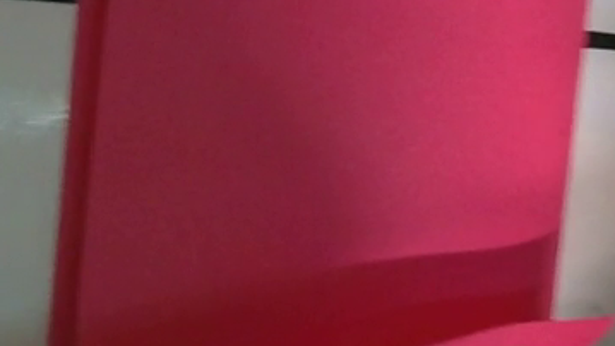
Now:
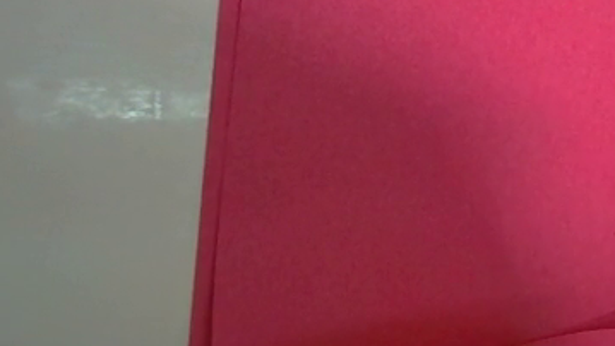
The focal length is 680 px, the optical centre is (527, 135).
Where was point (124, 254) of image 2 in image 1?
out of view
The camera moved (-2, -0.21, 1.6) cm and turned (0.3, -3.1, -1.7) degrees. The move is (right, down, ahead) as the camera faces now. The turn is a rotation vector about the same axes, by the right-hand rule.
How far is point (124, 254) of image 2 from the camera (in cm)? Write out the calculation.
Match in image 1: out of view, so can't triangulate
Estimated depth ~ 6.1 cm
